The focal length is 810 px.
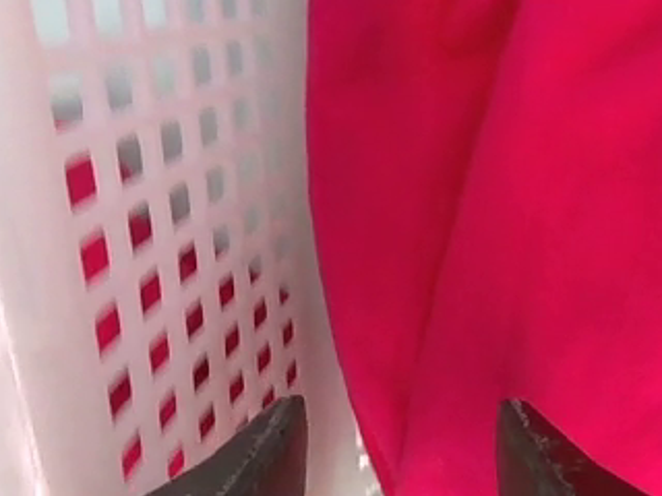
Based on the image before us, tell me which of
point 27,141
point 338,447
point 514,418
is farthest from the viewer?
point 338,447

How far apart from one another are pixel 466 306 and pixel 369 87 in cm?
5.0

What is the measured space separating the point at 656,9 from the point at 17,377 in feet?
0.429

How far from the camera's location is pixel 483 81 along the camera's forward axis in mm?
167

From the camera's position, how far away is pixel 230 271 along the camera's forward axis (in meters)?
0.165

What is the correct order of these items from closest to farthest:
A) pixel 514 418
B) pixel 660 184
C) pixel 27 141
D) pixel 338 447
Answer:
pixel 27 141 → pixel 514 418 → pixel 660 184 → pixel 338 447

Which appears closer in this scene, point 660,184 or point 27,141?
point 27,141

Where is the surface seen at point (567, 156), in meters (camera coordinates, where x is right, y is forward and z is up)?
(0.048, 0.161, 0.018)

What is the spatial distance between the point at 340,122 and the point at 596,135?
0.053 meters

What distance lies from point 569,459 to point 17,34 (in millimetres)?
88

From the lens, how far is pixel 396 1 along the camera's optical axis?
16.6 centimetres

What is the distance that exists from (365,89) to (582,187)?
4.9 centimetres

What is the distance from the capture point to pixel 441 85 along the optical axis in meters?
0.169

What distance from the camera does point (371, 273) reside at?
17.9cm

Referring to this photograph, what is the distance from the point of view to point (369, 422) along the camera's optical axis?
0.183 meters

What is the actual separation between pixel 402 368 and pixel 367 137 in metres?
0.051

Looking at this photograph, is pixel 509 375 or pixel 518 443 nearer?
pixel 518 443

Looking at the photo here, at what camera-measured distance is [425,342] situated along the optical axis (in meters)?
0.175

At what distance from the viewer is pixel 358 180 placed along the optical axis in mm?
176

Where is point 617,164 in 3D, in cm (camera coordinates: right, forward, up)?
(5.8, 16.1, 1.7)

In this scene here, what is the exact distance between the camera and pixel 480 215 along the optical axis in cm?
16.6

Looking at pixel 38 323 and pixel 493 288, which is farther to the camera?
pixel 493 288

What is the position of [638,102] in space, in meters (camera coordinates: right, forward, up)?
(0.061, 0.158, 0.029)
